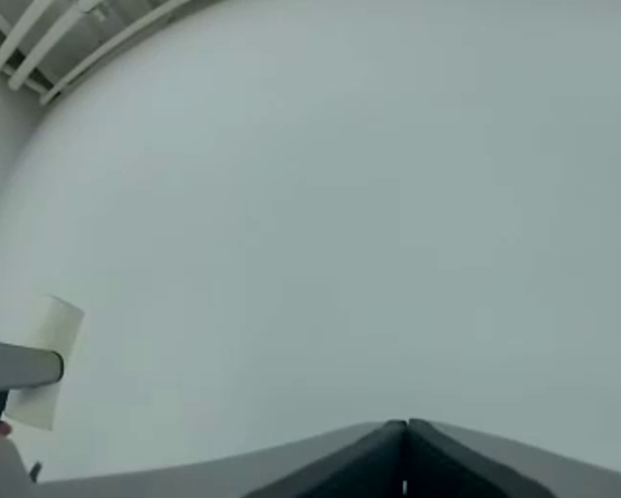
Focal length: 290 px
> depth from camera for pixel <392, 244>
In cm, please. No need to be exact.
29 cm
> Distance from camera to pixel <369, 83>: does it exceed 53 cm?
no
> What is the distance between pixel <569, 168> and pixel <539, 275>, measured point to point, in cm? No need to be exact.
15 cm
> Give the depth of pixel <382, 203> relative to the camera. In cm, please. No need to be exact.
31 cm
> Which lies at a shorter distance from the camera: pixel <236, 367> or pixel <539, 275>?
pixel <539, 275>
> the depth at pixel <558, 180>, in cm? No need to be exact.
24 cm
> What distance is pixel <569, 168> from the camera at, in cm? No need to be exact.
24 cm
